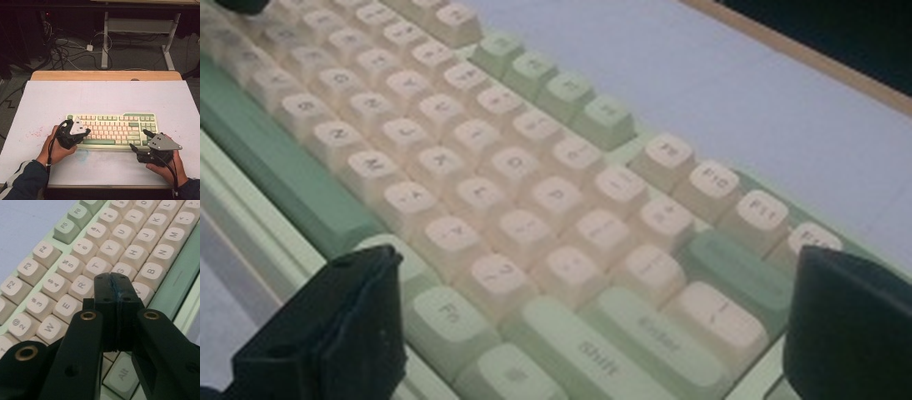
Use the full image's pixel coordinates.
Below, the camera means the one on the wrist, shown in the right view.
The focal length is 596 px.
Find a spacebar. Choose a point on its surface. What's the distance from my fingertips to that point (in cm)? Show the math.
Where the fingertips would meet: pixel (590, 287), depth ≈ 11.0 cm
Spacebar: pixel (261, 155), depth ≈ 17.5 cm
Forward = object depth − fingertip depth = 17.5 − 11.0 = 6.5 cm
Right of the fingertips ≈ -9.2 cm
Down from the fingertips ≈ -3.7 cm
Total distance = √(forward² + right² + down²) = √(6.5² + (-9.2)² + (-3.7)²) = 11.9 cm
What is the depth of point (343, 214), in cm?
16.4
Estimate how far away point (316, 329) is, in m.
0.069
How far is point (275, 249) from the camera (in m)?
0.162
